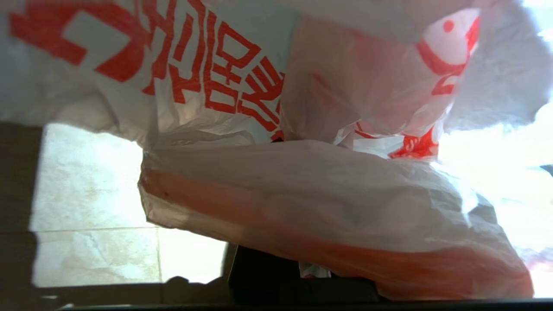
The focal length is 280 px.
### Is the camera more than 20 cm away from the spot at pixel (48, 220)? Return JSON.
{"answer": true}

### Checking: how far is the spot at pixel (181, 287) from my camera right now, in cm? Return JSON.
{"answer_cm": 49.0}

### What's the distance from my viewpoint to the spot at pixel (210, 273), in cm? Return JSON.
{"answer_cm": 49.0}

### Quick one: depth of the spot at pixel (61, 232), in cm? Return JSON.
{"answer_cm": 39.2}

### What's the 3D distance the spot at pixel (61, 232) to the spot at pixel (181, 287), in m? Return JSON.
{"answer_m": 0.207}

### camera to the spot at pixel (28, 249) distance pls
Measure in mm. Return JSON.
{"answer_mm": 394}

